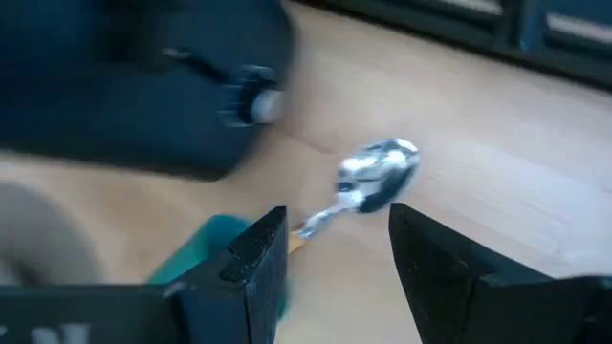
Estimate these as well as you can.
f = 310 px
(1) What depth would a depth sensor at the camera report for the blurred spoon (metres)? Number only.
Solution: 0.216
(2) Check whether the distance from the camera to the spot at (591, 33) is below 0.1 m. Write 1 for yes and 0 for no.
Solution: 0
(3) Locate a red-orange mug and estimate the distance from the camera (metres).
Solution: Not in frame.
